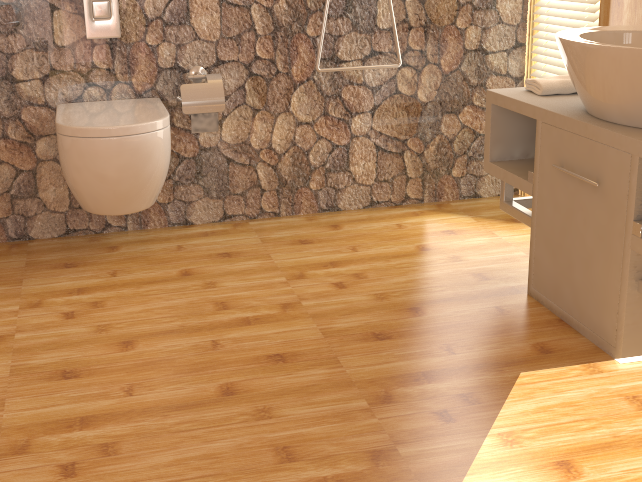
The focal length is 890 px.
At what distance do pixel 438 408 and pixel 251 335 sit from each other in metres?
0.61

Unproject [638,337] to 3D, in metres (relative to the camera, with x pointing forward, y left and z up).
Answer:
(2.27, -0.79, -0.24)

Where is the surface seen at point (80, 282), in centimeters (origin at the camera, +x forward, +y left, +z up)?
(285, 78, -14)

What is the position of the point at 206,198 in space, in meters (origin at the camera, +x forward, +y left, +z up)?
(3.37, 0.44, 0.16)

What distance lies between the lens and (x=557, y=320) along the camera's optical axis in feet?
8.32

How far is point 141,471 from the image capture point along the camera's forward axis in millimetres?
1832

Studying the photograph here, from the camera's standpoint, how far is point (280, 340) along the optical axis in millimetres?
2423

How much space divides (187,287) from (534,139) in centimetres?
121

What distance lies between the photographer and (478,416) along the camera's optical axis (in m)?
2.04

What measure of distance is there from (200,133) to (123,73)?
36 cm

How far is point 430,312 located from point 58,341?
1057mm

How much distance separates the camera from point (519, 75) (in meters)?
3.56

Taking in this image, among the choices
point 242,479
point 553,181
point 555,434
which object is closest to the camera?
point 242,479

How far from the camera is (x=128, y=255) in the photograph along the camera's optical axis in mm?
3092

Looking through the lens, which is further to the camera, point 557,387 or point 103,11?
point 103,11

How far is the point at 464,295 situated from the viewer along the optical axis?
2.72m

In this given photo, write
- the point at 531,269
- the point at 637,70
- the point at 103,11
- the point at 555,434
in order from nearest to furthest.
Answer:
the point at 555,434, the point at 637,70, the point at 531,269, the point at 103,11

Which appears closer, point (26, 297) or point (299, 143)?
point (26, 297)

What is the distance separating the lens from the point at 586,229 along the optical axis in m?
2.36

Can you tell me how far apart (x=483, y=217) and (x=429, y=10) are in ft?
2.68

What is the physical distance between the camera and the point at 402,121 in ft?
11.4

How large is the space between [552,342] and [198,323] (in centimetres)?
97
